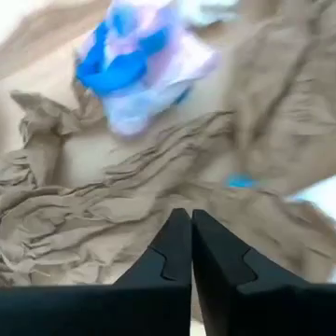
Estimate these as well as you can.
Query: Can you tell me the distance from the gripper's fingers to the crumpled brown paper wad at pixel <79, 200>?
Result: 59 millimetres in a straight line.
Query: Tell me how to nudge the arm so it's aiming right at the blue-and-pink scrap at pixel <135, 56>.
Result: The move is 21 millimetres left and 57 millimetres up.
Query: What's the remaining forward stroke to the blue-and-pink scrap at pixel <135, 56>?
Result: 27 millimetres or so.
